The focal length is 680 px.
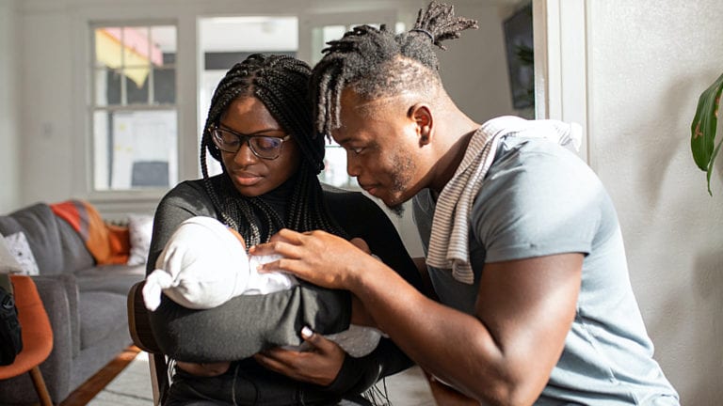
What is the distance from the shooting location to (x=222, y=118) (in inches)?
49.4

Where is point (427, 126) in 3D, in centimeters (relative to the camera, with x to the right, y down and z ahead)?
(11, -13, 111)

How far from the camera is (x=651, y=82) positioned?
1793 millimetres

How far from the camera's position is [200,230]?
0.95 m

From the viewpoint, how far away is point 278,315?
1006 mm

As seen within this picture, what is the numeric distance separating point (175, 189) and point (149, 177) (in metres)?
5.30

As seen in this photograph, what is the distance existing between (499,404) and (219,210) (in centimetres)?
62

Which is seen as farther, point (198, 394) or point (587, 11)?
point (587, 11)

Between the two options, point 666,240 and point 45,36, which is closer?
point 666,240

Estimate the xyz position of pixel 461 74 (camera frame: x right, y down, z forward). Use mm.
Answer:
(326, -418, 2213)

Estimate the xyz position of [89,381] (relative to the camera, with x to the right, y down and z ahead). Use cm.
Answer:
(-142, 93, 356)

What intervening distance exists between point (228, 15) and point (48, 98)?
1816 mm

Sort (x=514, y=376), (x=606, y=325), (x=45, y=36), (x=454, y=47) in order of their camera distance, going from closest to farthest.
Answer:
(x=514, y=376) → (x=606, y=325) → (x=454, y=47) → (x=45, y=36)

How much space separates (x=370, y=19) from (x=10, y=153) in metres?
3.41

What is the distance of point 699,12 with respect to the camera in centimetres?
179

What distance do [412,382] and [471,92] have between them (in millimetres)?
1168

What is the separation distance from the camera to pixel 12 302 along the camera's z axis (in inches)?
93.2

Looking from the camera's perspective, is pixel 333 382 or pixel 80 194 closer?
pixel 333 382

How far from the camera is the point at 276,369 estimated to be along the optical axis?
3.58 feet

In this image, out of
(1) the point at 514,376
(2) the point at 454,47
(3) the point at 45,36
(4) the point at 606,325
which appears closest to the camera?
(1) the point at 514,376

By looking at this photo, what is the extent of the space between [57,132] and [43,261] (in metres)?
2.18

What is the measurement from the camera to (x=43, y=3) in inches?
241

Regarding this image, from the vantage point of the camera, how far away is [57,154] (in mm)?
6215
